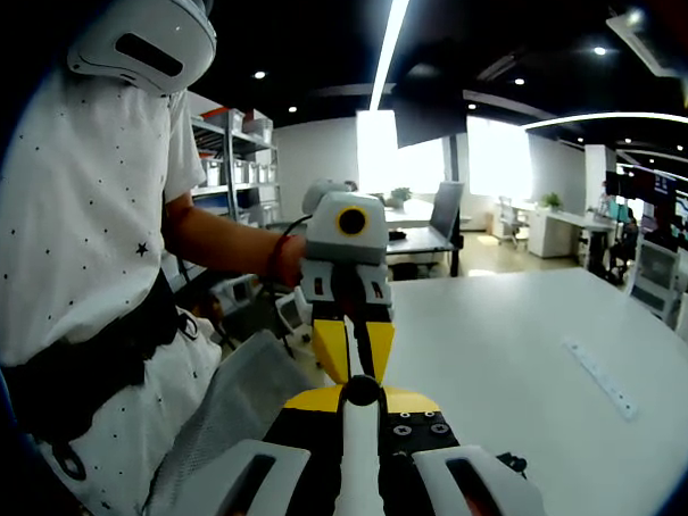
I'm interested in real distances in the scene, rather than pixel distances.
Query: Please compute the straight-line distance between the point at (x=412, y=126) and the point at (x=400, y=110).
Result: Approx. 183 millimeters.
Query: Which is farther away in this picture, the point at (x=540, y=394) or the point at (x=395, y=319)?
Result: The point at (x=395, y=319).
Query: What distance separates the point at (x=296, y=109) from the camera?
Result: Approx. 4042 millimeters.
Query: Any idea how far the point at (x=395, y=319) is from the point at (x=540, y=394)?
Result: Approx. 407 millimeters.
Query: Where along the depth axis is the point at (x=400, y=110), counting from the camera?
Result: Approx. 1043 millimeters.
